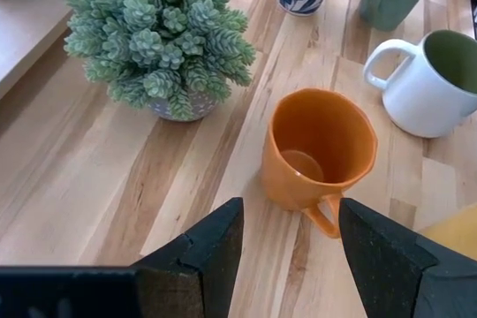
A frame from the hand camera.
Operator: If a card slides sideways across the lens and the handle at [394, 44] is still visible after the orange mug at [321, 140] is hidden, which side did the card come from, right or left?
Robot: Left.
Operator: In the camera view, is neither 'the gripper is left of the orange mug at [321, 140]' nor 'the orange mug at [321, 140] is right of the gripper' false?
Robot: Yes.
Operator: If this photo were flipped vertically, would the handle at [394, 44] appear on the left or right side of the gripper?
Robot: Right.
